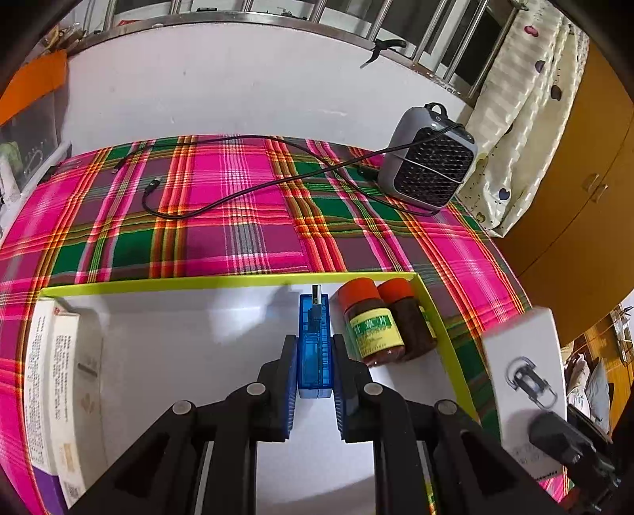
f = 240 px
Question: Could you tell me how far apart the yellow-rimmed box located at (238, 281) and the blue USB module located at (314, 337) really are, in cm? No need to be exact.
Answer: Approx. 5 centimeters

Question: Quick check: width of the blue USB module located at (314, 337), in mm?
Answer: Approx. 16 millimeters

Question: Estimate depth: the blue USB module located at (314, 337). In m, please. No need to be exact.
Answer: Approx. 0.12 meters

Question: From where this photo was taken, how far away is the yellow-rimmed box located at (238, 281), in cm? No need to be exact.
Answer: Approx. 14 centimeters

